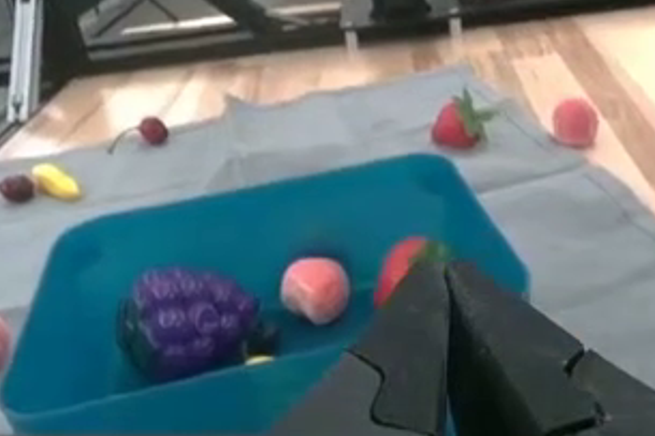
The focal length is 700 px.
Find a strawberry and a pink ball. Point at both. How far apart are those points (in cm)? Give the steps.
Strawberry: pixel (456, 129), depth: about 48.5 cm
Pink ball: pixel (314, 293), depth: about 32.0 cm
Difference across the image: about 11.8 cm
Depth difference = 48.5 - 32.0 = 16.5 cm
Distance = sqrt(difference across the image^2 + depth difference^2) = sqrt(11.8^2 + 16.5^2) = 20.3 cm
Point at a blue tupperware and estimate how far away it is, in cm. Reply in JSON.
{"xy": [342, 213], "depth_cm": 35.0}
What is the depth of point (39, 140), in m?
0.61
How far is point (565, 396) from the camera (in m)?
0.06
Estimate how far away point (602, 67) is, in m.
0.59
